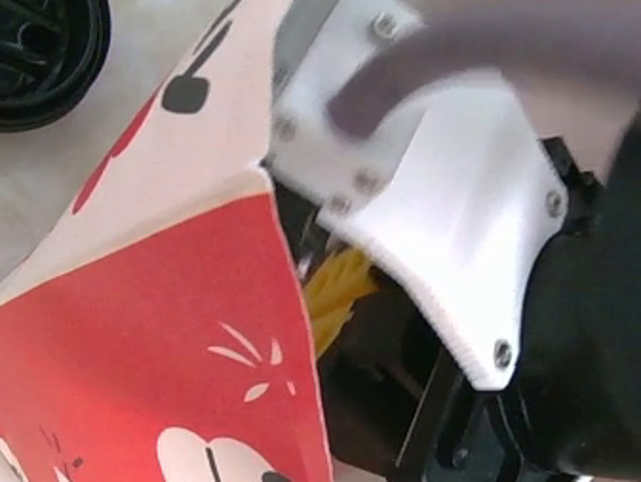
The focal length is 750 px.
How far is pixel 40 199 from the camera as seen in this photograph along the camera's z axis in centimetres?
32.7

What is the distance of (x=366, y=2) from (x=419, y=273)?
2.00 inches

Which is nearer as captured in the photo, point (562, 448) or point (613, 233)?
point (613, 233)

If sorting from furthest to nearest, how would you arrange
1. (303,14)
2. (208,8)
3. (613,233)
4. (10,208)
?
(208,8), (10,208), (303,14), (613,233)

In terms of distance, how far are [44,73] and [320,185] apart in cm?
22.9

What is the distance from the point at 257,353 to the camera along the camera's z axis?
10.6 centimetres

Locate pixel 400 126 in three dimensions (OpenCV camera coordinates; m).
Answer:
(0.014, -0.020, 0.135)

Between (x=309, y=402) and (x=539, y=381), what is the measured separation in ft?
0.224

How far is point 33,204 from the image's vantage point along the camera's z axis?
32.5 centimetres

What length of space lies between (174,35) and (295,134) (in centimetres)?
26.8

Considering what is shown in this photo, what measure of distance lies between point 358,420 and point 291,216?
6.5 cm

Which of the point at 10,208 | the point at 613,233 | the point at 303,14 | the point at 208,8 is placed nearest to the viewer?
the point at 613,233

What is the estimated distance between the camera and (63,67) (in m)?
0.318

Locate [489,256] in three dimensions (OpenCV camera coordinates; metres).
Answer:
(0.034, 0.003, 0.150)

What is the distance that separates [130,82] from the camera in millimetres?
359

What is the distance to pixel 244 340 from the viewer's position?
0.353ft

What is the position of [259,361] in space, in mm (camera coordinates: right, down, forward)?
(-9, 17, 107)

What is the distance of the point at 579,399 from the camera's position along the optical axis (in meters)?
0.144

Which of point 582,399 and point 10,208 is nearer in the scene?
point 582,399

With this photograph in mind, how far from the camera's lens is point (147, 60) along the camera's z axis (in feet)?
1.198

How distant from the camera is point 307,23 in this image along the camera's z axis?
13.6 cm

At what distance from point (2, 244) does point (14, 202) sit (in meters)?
0.019

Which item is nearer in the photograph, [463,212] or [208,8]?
[463,212]
